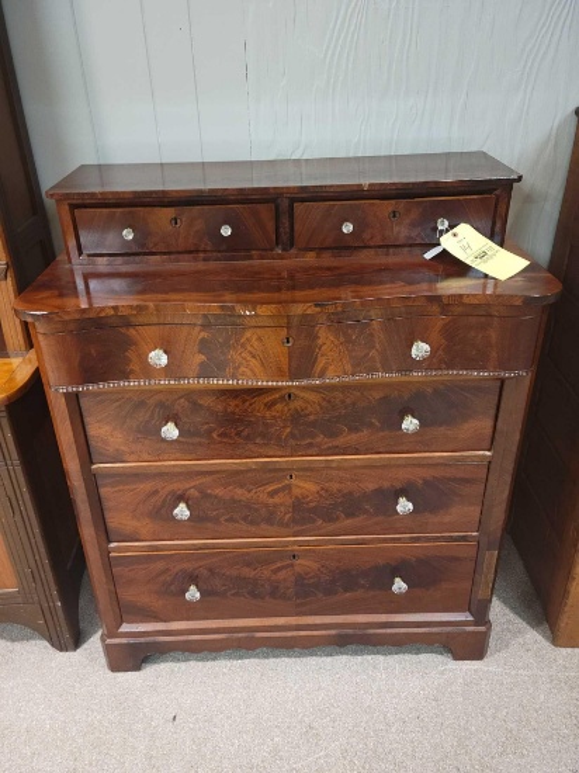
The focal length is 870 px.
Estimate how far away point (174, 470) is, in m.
1.818
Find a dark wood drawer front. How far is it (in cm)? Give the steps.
Position in the image: (290, 350)
Opposite edges: (45, 359), (534, 338)
Size in the image = sqrt((534 - 45)^2 + (359 - 338)^2) = 489 px
Physical size: about 93.1 cm
Distance from the camera = focal length * physical size / size in the image = 870 * 93.1 / 489 = 165.6 cm
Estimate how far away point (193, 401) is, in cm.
174.1
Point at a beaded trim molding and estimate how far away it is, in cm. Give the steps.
Position in the image: (283, 384)
Opposite edges: (51, 388), (527, 371)
Size in the image = sqrt((527 - 51)^2 + (388 - 371)^2) = 476 px
Physical size: about 92.1 cm
Distance from the camera = focal length * physical size / size in the image = 870 * 92.1 / 476 = 168.3 cm
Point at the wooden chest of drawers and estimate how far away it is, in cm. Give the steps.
Position in the image: (287, 398)
Opposite edges: (245, 166), (333, 642)
Size in the image = sqrt((333 - 245)^2 + (642 - 166)^2) = 484 px
Physical size: about 100.2 cm
Distance from the camera = focal length * physical size / size in the image = 870 * 100.2 / 484 = 180.1 cm
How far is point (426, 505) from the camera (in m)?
1.881
